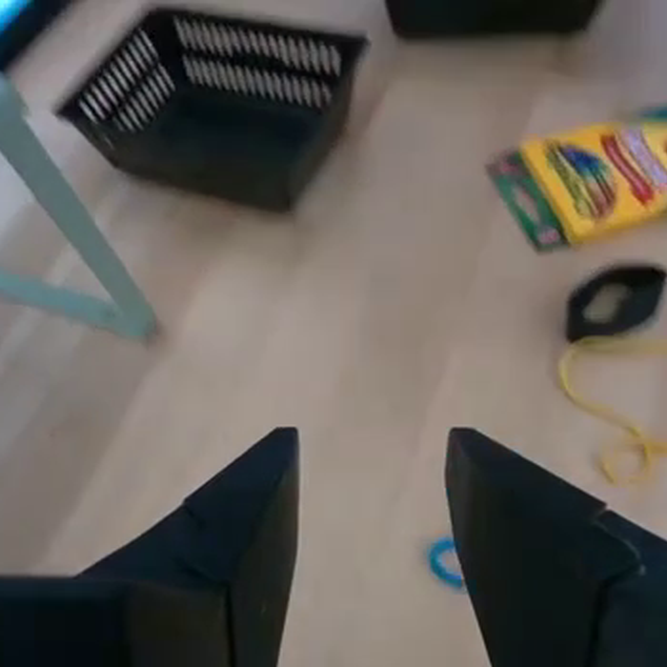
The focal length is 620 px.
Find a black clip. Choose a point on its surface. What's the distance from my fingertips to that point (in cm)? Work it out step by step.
Where the fingertips would meet: pixel (371, 457), depth ~ 11.0 cm
Black clip: pixel (618, 302), depth ~ 29.2 cm
Forward = object depth - fingertip depth = 29.2 - 11.0 = 18.2 cm
Right of the fingertips ~ 13.5 cm
Down from the fingertips ~ -4.1 cm
Straight-line distance = sqrt(forward**2 + right**2 + down**2) = sqrt(18.2**2 + 13.5**2 + (-4.1)**2) = 23.0 cm
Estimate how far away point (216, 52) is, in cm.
40.0
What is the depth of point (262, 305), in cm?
33.5
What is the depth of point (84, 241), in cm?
26.3
